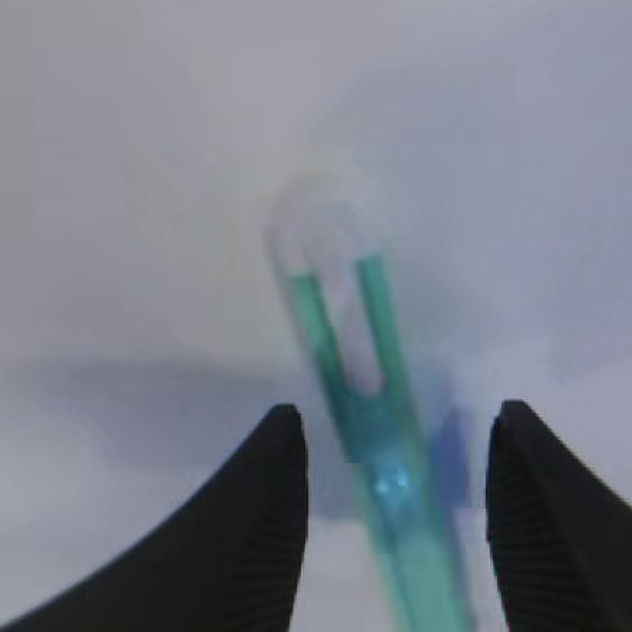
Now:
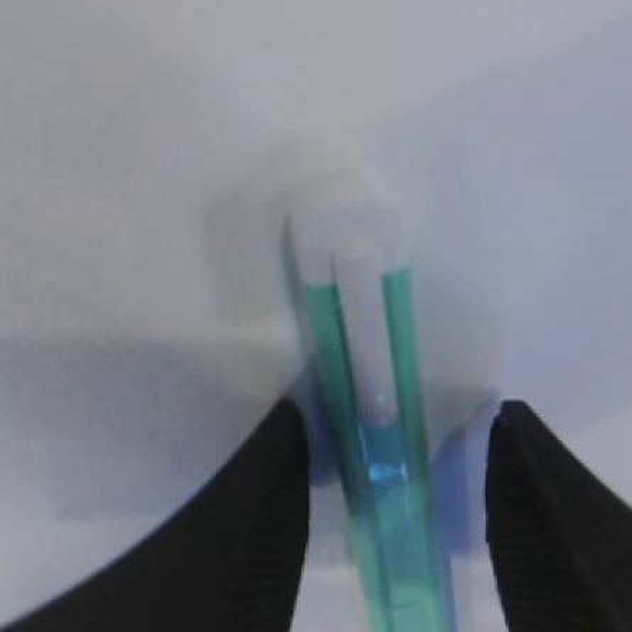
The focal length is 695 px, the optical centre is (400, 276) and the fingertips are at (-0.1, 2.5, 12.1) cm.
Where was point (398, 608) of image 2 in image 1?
[407, 562]
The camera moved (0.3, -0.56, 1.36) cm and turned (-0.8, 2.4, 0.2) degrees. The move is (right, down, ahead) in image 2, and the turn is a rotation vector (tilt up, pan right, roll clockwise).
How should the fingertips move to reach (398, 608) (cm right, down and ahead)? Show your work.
In image 1: (407, 562)
Lens distortion: small
With the camera's turn undone = (407, 562) rotated by (0.8, -2.4, -0.2) degrees = (379, 551)
Parallax in y = 551 − 608 = -57 px
Pixels from centre = 551 − 276 = 275 px
Depth = (focal length × move down − pixels from centre × move ahead) ÷ parallax = (695 × (-0.56) − 275 × 1.36) ÷ (-57) = (-389.2 − 374) ÷ (-57) = -763.2 ÷ (-57) = 13.4 cm
Right of the camera = (x − centre x) × depth ÷ focal length = (398 − 400) × 13.4 ÷ 695 = 0.0 cm
Down from the camera = (y − centre y) × depth ÷ focal length = (608 − 276) × 13.4 ÷ 695 = 6.4 cm
Offset = (right, down, depth) − fingertips = (0.0, 6.4, 13.4) − (-0.1, 2.5, 12.1) = (0.1, 3.9, 1.3) cm
Is that point where the fingertips would close? no
